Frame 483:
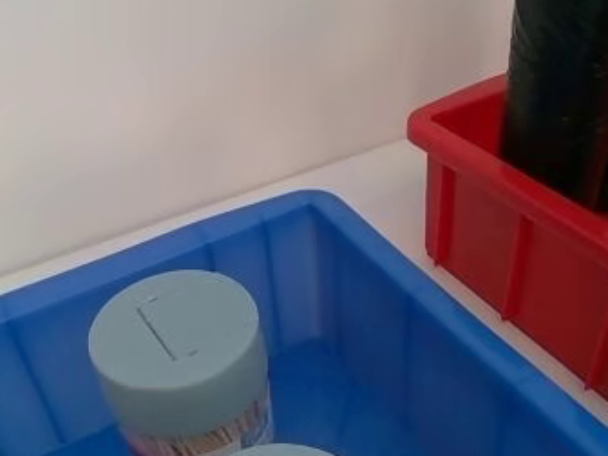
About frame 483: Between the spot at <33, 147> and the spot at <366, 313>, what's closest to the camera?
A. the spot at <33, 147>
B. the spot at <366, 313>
B. the spot at <366, 313>
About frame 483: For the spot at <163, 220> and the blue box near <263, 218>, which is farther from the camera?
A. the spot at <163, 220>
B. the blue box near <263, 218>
A. the spot at <163, 220>
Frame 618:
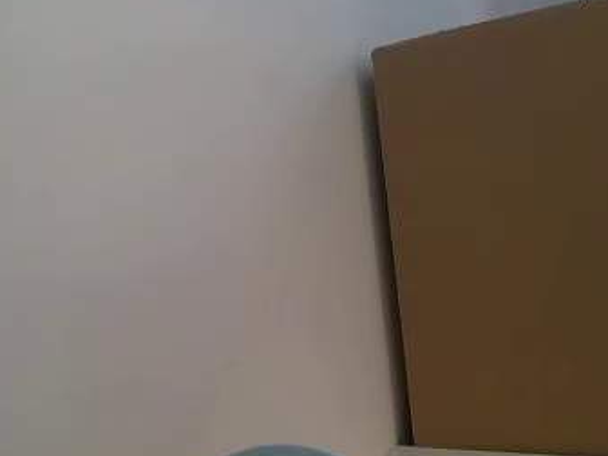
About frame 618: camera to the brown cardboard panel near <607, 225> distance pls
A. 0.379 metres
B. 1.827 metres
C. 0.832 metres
C. 0.832 metres
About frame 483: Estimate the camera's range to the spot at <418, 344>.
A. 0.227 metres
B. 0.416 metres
A. 0.227 metres
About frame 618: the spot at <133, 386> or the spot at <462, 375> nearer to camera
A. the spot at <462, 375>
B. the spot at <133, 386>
B. the spot at <133, 386>
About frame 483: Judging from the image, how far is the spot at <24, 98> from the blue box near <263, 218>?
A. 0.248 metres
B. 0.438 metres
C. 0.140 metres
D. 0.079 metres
C. 0.140 metres
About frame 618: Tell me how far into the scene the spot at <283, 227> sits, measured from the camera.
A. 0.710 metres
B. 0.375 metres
A. 0.710 metres
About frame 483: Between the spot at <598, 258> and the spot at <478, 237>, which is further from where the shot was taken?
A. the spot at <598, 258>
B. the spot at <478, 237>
B. the spot at <478, 237>
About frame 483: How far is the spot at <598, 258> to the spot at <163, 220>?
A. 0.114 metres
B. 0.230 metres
B. 0.230 metres
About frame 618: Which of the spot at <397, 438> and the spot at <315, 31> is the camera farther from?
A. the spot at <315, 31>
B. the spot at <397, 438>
B. the spot at <397, 438>
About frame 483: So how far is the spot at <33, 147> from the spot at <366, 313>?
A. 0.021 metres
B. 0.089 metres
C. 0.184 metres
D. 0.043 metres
C. 0.184 metres
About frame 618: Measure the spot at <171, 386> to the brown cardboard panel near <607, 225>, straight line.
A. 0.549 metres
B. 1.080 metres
A. 0.549 metres
